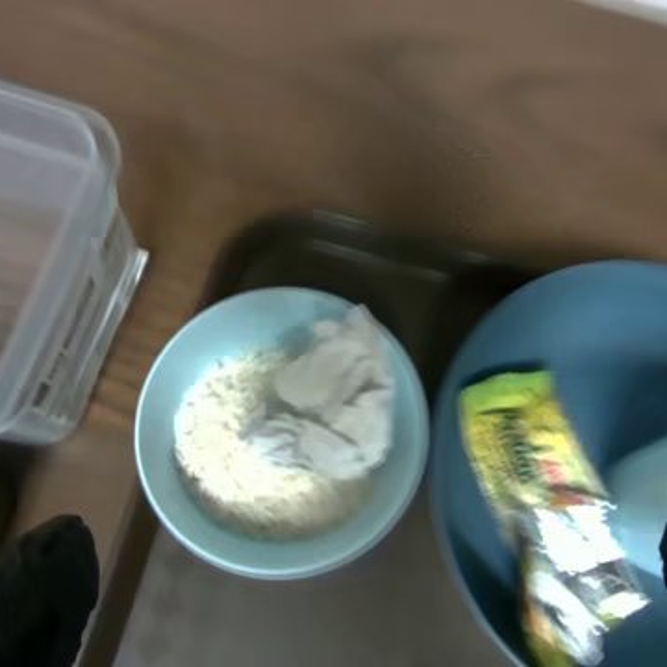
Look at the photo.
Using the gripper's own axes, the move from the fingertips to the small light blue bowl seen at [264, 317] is 0.052m to the left, 0.043m down and 0.182m forward.
